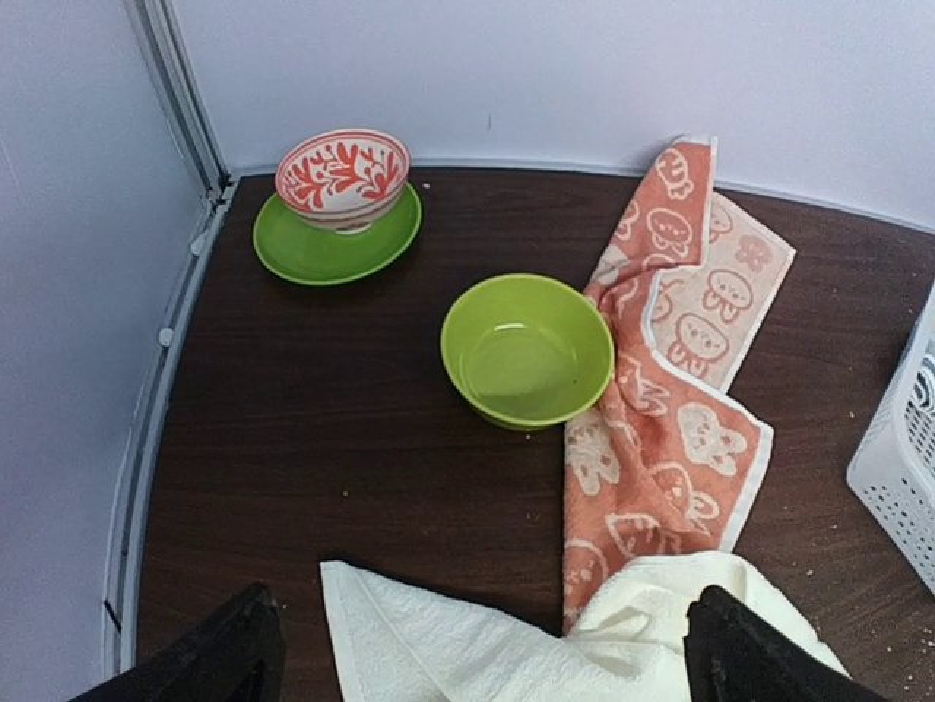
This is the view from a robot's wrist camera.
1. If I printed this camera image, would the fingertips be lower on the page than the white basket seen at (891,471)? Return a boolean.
True.
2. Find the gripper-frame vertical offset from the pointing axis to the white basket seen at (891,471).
Down: 9.4 cm.
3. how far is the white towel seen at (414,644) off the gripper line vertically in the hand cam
Down: 15.9 cm.
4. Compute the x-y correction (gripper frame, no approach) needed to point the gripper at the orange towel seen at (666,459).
Right: 12.7 cm, then down: 10.5 cm.
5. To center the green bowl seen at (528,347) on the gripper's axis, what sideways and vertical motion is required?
Right: 3.1 cm, then down: 4.8 cm.
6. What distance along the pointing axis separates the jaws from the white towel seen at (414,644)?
9.7 cm.
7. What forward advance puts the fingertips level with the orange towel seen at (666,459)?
20.3 cm.
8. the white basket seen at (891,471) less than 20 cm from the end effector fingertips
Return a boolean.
False
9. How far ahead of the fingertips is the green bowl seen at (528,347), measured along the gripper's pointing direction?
26.7 cm.
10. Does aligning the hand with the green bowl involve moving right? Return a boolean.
True
